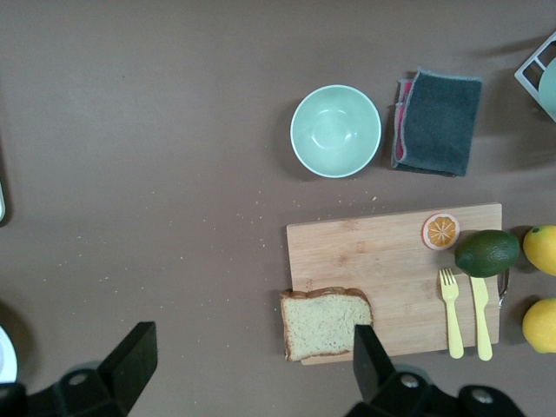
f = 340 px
> Is the green bowl near (334,132) less than 60 cm away from the gripper tips or not? Reply YES or NO.
YES
> How far are the tips of the gripper jaws from the cutting board near (377,255) (centimeters)?
39.1 cm, roughly.
> Along the approach direction, how far must the gripper still advance to reach the bread near (321,317) (centimeters)?
34.0 cm more.
> What side-to-side motion aligns the claw with the bread near (321,317) (centimeters)?
7.8 cm right, roughly.
